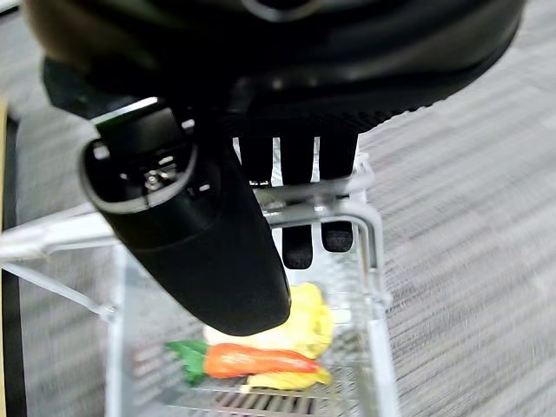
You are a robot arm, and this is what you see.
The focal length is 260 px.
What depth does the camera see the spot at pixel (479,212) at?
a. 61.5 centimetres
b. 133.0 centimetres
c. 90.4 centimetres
a
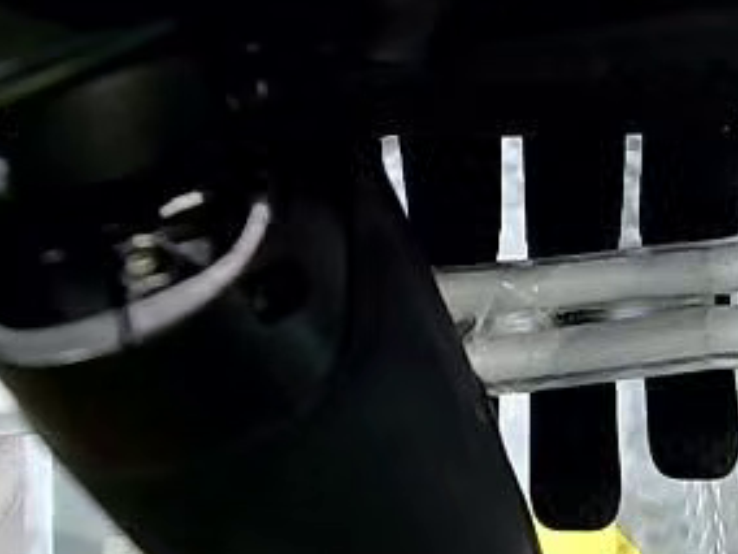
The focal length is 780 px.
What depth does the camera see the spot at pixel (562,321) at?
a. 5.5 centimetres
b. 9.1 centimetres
b
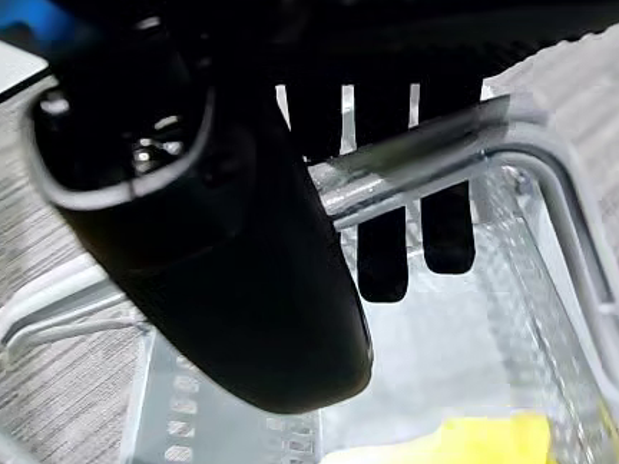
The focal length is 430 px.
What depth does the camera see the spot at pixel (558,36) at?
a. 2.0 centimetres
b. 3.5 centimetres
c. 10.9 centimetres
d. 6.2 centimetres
d
